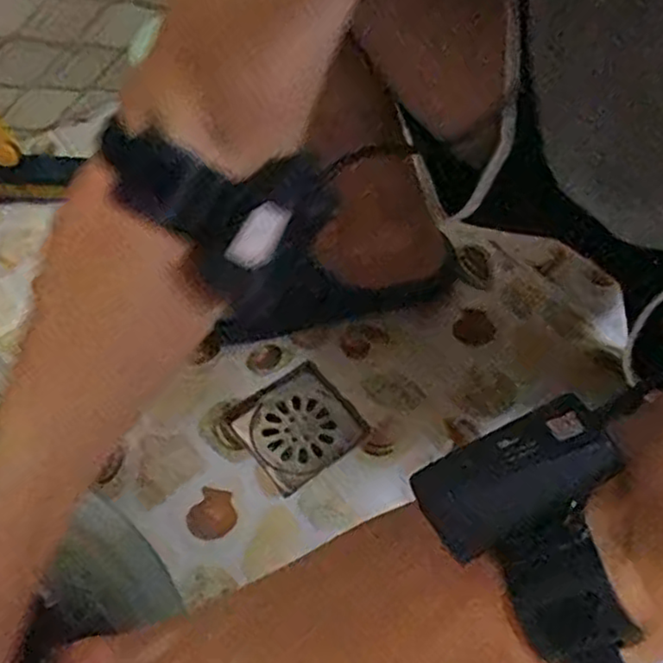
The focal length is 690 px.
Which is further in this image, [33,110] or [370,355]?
[33,110]

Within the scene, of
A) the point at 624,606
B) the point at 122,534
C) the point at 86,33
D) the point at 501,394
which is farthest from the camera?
the point at 86,33

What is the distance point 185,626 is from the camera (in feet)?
1.095

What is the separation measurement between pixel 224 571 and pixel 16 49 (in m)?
0.577

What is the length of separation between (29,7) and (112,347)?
559 millimetres

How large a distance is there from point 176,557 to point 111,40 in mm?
586

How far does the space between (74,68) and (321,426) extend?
0.505m

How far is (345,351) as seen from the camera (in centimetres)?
66.0

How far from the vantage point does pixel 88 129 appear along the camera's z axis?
83.7 cm

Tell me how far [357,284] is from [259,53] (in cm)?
41.0

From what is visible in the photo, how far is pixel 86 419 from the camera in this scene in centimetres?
32.1

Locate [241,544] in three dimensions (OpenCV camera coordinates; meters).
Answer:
(-0.073, 0.172, 0.553)

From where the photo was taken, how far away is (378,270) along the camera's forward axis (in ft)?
2.249

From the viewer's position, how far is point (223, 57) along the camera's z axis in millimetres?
278

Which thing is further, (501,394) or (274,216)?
(501,394)

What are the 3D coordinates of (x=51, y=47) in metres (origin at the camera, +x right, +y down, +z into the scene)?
(-0.306, -0.311, 0.750)

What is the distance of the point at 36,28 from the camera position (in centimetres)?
72.6

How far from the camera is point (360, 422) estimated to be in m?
0.626

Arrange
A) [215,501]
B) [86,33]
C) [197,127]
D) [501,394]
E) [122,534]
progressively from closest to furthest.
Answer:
[197,127]
[122,534]
[215,501]
[501,394]
[86,33]

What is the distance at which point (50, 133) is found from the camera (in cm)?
80.8

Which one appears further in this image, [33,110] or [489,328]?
[33,110]

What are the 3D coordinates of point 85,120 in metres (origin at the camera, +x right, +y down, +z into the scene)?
(-0.298, -0.256, 0.831)

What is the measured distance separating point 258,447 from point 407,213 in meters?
0.278
